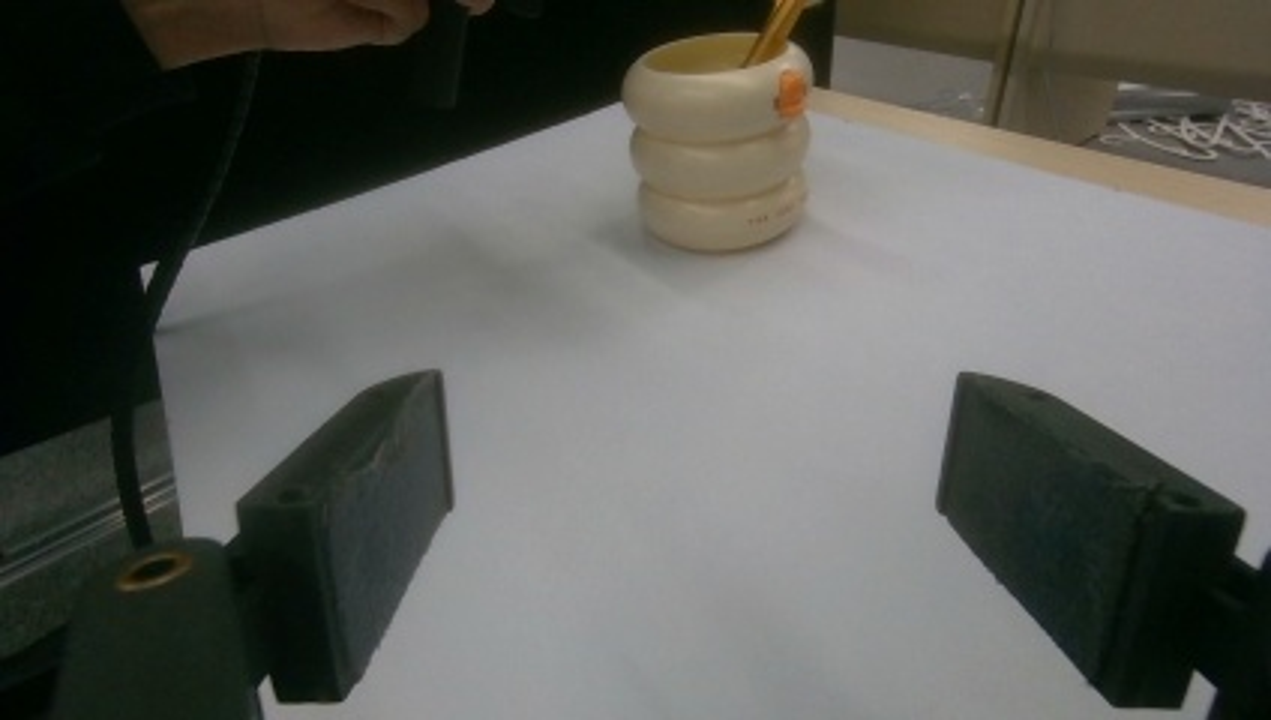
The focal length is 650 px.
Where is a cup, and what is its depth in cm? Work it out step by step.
Pixel: (720, 136)
Edge pixels: (631, 142), (807, 142)
Apparent size = 807 − 631 = 176 px
Actual size ≈ 9.6 cm
Distance from the camera = focal length × actual size / apparent size = 650 × 9.6 / 176 = 35.5 cm
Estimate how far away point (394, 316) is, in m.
0.366
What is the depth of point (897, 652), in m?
0.190
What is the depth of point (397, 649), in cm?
21.1
